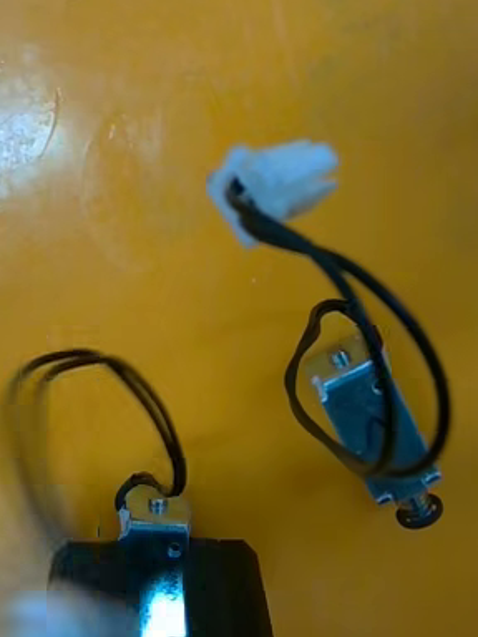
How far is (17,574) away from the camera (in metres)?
0.109

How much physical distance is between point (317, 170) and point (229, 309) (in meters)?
0.024

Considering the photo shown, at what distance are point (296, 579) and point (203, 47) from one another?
84 millimetres

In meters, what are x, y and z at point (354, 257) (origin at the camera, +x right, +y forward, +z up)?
(0.017, 0.097, 0.009)

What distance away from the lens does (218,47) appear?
0.291ft

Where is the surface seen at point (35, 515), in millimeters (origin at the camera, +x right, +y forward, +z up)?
(-33, 106, -32)

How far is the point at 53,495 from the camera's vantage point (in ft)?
0.345

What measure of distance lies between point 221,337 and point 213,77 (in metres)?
0.038

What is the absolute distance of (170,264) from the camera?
0.096 metres

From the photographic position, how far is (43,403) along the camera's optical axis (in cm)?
10.1

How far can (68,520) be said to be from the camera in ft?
0.349

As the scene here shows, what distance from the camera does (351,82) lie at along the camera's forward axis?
0.298 feet

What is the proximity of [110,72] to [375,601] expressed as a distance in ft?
0.304

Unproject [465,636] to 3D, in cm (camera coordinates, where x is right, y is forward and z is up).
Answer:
(3.6, 11.5, -5.1)

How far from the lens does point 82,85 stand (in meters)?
0.089

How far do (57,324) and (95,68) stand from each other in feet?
0.126

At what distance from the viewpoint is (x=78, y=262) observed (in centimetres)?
9.5
